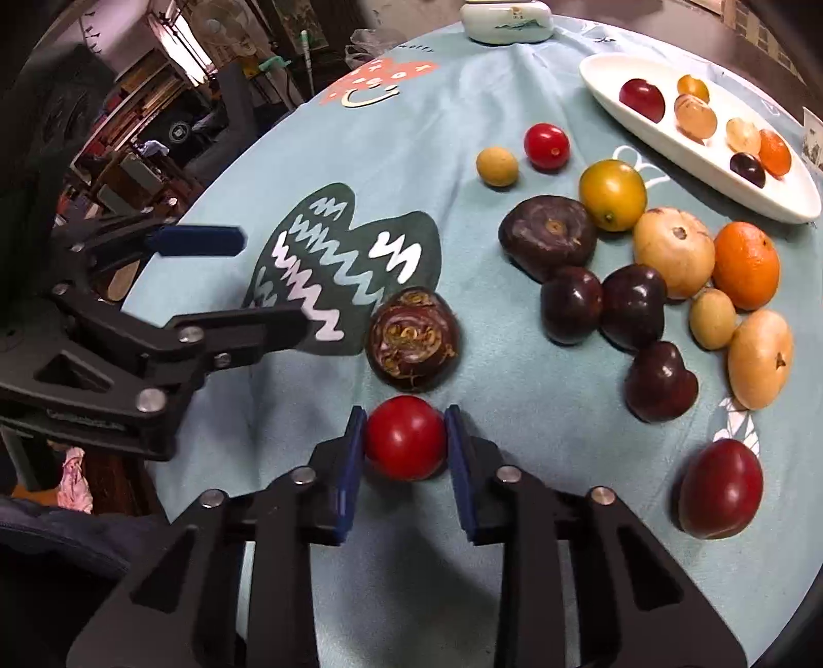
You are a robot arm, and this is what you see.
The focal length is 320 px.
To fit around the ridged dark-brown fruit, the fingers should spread 4 cm.
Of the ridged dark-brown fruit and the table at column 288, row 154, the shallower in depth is the ridged dark-brown fruit.
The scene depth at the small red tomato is 10 cm.
